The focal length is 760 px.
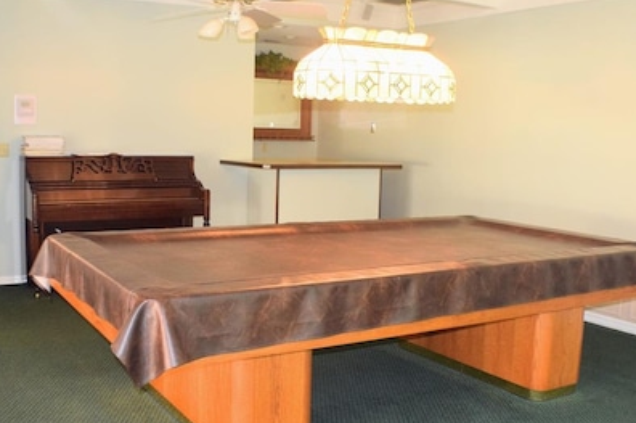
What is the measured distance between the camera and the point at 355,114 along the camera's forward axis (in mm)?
8494

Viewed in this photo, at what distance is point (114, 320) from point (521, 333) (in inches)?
88.0

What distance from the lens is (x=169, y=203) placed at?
629cm

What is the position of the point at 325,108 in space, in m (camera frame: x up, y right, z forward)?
(1.20, 0.08, 8.96)

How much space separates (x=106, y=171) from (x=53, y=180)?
0.43m

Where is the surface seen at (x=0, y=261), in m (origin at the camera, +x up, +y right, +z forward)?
(-0.42, -2.69, 6.36)

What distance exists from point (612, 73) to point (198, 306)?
4.27m

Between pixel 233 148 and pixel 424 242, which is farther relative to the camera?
pixel 233 148

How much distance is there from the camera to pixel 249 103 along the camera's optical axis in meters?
7.20

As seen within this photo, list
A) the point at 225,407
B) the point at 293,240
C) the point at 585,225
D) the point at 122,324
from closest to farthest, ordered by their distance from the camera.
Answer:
the point at 122,324
the point at 225,407
the point at 293,240
the point at 585,225

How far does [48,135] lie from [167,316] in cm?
436

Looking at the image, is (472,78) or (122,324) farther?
(472,78)

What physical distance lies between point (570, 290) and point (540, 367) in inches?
22.6

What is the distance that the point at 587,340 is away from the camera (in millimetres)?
5245

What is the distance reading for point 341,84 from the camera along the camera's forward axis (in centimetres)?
324

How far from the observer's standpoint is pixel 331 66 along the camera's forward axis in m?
3.23

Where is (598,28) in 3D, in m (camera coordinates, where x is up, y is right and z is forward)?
(1.37, 2.09, 5.79)

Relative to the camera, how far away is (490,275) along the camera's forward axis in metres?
3.26

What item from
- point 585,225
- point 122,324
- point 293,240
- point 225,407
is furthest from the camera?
point 585,225

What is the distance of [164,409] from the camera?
12.2 feet

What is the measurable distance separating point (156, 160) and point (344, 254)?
326 centimetres

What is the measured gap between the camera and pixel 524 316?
361 centimetres

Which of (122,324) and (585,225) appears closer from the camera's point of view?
(122,324)
